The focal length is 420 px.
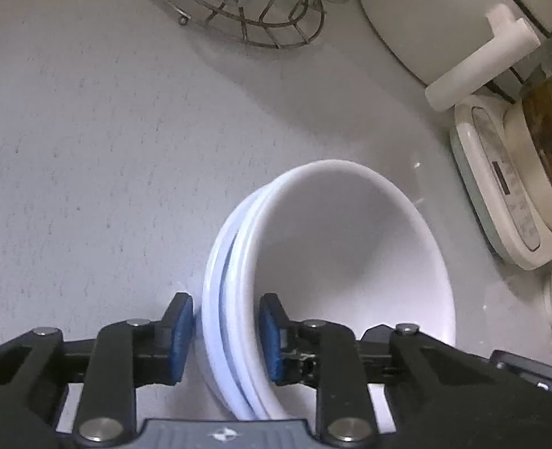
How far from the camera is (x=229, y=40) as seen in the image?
0.25m

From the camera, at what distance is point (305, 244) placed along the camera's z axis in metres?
0.19

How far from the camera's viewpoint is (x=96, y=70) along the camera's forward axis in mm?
190

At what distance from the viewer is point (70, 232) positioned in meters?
0.16

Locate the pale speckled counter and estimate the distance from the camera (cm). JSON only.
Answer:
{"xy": [47, 145], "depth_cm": 16.4}

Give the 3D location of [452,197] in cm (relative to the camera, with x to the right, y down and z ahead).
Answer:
(14.6, -2.1, 32.9)

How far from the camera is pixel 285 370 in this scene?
10.5cm

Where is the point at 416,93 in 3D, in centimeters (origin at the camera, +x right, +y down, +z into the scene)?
(12.9, -11.6, 35.6)

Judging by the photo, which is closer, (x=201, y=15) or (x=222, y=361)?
(x=222, y=361)

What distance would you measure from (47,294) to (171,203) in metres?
0.07

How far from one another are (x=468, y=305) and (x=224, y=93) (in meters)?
0.23

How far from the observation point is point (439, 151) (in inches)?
13.47

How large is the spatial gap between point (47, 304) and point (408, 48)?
1.140ft

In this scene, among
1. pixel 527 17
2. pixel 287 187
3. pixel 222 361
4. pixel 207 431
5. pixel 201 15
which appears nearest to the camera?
pixel 207 431

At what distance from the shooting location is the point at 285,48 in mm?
275

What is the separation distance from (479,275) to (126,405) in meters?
0.32

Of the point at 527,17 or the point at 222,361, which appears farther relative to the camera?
the point at 527,17

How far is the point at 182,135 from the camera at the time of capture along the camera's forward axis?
0.21 metres
